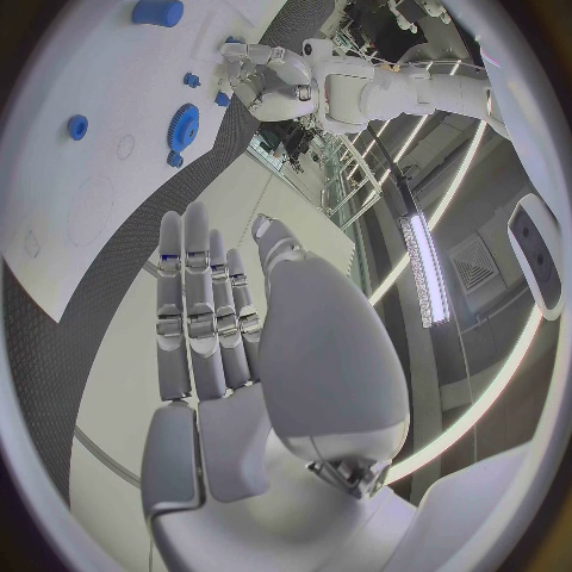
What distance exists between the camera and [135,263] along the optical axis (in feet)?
0.823

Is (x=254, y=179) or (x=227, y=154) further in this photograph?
(x=254, y=179)

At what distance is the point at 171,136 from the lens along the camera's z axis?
0.153 meters

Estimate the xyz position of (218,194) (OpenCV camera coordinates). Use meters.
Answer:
(-0.465, -0.545, 1.086)

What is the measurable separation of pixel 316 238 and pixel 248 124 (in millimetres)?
1029

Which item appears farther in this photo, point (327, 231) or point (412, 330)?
point (412, 330)

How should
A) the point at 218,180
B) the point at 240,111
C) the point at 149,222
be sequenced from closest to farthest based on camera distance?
the point at 149,222 → the point at 240,111 → the point at 218,180

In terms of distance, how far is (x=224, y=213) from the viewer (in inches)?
43.98

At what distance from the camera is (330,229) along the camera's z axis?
140.4 cm

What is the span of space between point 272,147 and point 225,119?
1.628 m

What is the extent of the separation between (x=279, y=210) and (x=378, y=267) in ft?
7.153

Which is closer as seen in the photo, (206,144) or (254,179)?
(206,144)

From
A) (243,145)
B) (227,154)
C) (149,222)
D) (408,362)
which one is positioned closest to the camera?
(149,222)

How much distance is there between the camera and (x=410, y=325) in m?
1.859

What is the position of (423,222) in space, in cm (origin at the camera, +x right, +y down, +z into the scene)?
(58.2, -20.9, 49.1)

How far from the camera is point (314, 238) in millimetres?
1381

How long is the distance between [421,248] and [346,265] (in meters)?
1.012

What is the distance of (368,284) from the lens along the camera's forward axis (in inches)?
97.52

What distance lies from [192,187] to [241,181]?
2.972 ft

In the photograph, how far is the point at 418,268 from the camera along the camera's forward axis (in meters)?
0.500

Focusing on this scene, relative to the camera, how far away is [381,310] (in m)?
2.303

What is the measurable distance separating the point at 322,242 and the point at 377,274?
1.754 meters

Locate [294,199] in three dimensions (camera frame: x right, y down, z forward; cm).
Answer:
(11.6, -57.9, 128.1)
